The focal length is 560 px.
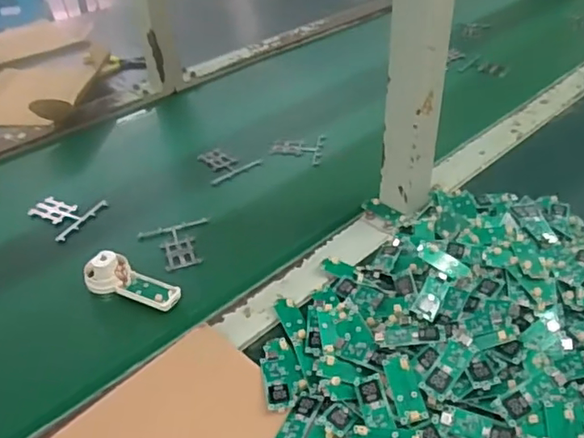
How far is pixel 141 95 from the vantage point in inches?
31.90

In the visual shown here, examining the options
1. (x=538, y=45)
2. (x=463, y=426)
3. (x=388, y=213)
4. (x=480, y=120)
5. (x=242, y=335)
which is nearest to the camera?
(x=463, y=426)

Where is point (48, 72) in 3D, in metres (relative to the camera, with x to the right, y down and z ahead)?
(-0.377, -0.228, 0.884)

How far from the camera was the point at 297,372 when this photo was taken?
0.430m

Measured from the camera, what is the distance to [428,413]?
0.378m

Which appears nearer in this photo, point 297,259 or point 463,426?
point 463,426

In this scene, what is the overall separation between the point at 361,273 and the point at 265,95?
46.0cm

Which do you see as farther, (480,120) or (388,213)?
(480,120)

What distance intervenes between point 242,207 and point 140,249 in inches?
4.59

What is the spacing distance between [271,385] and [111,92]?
0.557 metres

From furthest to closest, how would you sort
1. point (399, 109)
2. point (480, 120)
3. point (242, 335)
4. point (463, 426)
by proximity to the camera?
point (480, 120) > point (399, 109) > point (242, 335) > point (463, 426)

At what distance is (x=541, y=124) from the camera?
2.362ft

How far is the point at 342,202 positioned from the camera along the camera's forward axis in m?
0.618

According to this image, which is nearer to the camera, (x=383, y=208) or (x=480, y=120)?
(x=383, y=208)

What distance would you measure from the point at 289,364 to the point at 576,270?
0.821ft

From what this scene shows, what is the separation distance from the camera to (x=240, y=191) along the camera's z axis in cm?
64.1

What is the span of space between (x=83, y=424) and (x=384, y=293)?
247 millimetres

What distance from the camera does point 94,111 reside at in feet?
2.557

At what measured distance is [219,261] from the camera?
1.809ft

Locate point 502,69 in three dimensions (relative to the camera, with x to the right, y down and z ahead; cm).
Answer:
(32.8, -23.3, 86.5)

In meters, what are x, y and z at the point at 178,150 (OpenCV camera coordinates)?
(-0.161, -0.097, 0.803)

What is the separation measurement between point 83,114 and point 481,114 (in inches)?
21.20

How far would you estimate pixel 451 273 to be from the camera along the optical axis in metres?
0.479
